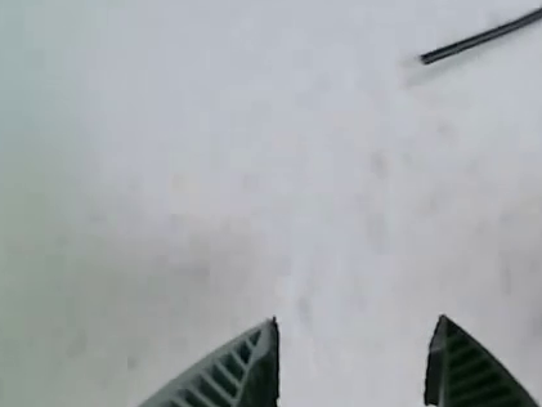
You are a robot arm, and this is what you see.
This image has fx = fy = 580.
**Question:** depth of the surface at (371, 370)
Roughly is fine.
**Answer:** approx. 0.19 meters

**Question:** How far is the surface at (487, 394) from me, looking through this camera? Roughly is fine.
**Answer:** approx. 0.10 meters

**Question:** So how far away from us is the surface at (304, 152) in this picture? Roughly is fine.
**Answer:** approx. 0.20 meters

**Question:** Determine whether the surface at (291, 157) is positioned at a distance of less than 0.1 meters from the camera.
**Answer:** no

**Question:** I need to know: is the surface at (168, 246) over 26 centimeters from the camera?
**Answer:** no

